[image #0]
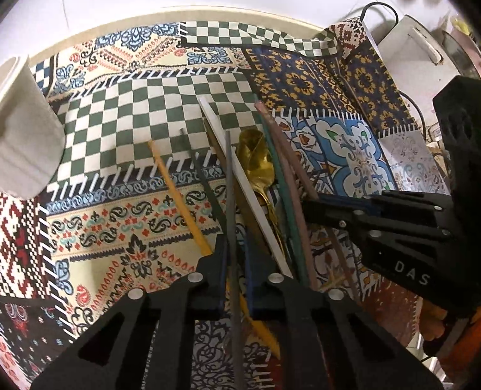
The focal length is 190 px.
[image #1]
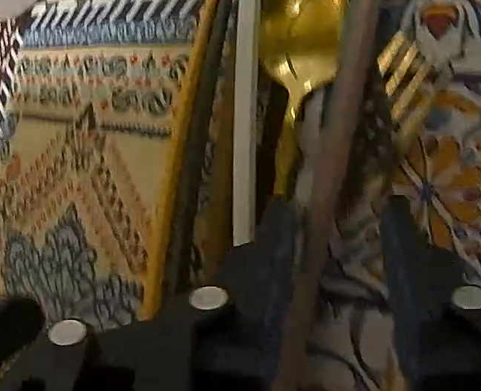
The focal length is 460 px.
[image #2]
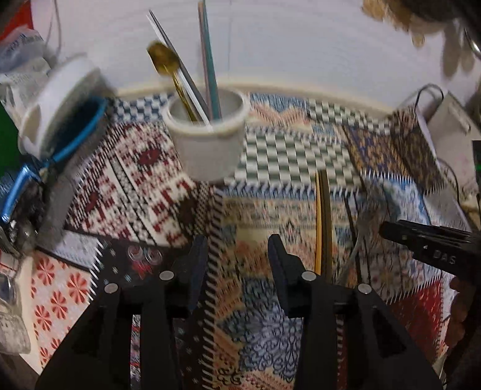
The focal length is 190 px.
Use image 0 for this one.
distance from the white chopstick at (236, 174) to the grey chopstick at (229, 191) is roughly 1.4 cm
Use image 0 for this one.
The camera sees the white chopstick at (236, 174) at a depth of 13.5 cm.
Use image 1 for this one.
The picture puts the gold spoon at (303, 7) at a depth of 13.2 cm.
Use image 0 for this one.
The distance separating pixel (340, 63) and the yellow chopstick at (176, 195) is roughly 30.7 cm.
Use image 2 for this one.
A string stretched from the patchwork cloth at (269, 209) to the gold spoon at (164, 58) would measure 21.3 cm.
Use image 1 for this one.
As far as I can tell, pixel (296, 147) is 14.1 cm from the camera.
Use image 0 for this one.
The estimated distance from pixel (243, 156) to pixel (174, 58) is 14.8 cm.
